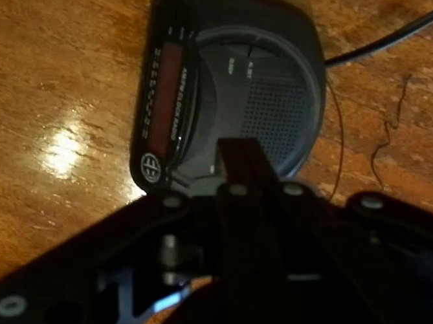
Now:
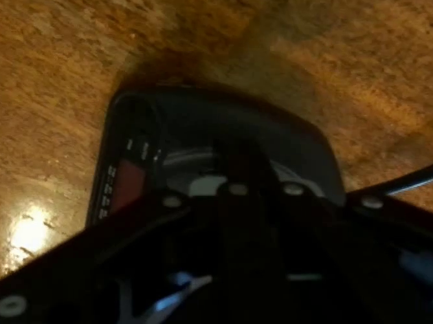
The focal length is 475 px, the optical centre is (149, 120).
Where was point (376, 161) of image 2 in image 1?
[350, 15]
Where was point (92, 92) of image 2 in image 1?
out of view
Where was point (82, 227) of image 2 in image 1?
[134, 86]
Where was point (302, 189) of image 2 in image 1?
on the gripper
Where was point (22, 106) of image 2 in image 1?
out of view
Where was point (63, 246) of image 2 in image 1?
on the gripper
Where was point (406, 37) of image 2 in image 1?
out of view
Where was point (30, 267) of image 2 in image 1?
on the gripper
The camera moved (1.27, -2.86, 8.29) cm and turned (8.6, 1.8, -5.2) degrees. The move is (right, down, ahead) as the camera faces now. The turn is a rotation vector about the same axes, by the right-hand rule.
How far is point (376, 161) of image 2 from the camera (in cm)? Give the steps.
Same point in image 1: (350, 15)
Lens distortion: small
Without the rotation = (350, 15) rotated by (-8.6, -1.8, 5.2) degrees = (334, 106)
Shift in y = 106 − 161 = -55 px
Pixels from centre = 106 − 120 = -14 px
Depth = (focal length × move down − pixels from centre × move ahead) / shift = (475 × (-2.86) − (-14) × 8.29) / (-55) = (-1358.5 − (-116.06)) / (-55) = -1242.44 / (-55) = 22.6 cm
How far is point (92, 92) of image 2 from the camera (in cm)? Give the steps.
Same point in image 1: out of view, so can't triangulate
Depth ≈ 21.6 cm
